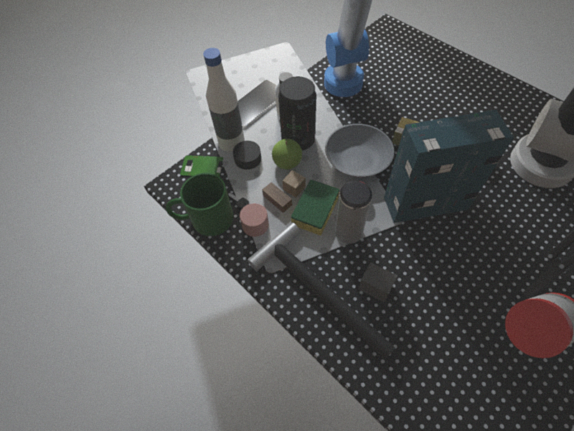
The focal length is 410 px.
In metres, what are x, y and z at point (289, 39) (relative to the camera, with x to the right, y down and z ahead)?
(0.014, -0.989, 2.299)

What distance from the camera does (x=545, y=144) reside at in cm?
76.0

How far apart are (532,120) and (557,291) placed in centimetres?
41.3

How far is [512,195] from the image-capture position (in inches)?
32.21

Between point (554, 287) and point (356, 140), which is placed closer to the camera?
point (554, 287)

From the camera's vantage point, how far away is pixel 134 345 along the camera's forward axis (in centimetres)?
143.3

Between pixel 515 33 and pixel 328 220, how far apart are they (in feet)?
6.995

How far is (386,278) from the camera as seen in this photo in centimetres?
69.0

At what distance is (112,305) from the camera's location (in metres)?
1.513

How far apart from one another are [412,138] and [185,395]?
3.724 feet

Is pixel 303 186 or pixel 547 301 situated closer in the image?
pixel 547 301

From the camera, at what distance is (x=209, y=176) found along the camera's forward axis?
761 mm

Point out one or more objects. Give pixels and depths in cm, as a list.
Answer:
- box (445, 164): 65.2 cm
- block (377, 282): 68.7 cm
- card (201, 165): 88.4 cm

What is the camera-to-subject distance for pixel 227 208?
761 millimetres

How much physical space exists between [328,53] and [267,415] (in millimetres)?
1083

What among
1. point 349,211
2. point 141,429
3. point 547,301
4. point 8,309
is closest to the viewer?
point 547,301

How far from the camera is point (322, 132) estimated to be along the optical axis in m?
0.922

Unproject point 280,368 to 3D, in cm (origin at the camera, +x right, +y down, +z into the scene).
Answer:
(-2.3, 51.4, 137.5)
